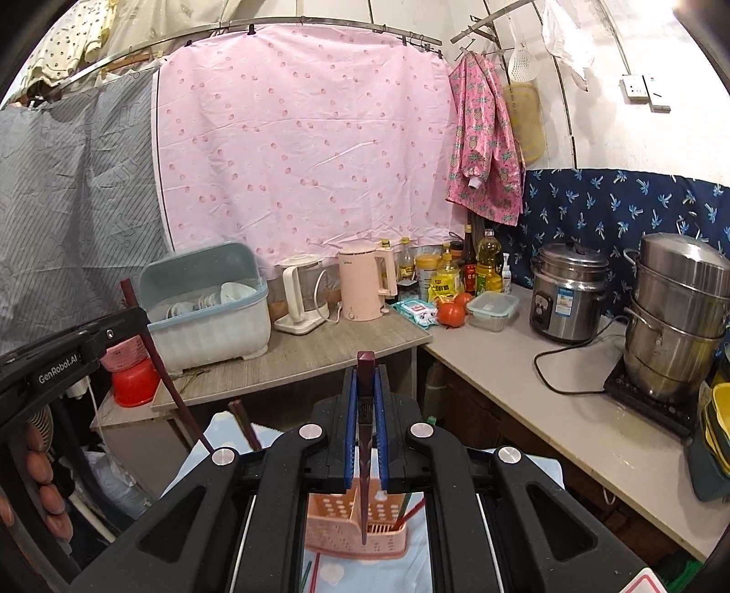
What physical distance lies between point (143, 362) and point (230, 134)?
79.9cm

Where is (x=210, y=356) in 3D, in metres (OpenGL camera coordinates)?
(-0.436, -0.136, -0.693)

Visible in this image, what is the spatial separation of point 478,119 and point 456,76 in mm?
321

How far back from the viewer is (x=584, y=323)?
0.638 meters

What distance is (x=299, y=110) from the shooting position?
0.789 meters

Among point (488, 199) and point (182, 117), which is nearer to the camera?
point (182, 117)

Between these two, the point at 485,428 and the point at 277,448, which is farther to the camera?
the point at 485,428

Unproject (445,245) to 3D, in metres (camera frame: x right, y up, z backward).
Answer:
(0.342, 0.268, -1.184)

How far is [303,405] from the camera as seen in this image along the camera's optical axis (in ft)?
3.453

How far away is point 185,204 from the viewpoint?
75.7 centimetres

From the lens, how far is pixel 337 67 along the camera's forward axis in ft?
2.551

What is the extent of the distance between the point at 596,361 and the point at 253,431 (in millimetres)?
828

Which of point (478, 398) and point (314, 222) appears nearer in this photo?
point (478, 398)

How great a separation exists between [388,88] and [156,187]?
3.105ft

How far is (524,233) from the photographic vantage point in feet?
3.474

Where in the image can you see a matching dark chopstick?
(364, 479)

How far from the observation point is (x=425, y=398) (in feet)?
3.344

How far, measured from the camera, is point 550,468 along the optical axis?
0.356m
